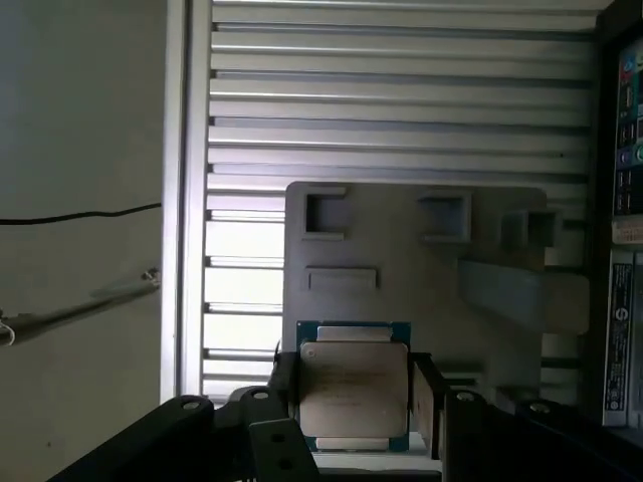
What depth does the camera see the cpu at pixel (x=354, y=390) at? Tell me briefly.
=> Somewhere near 15.6 cm.
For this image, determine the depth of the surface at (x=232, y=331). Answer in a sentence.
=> The camera is 34.0 cm from the surface at (x=232, y=331).
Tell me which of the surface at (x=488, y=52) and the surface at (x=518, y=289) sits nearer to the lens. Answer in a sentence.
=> It's the surface at (x=518, y=289).
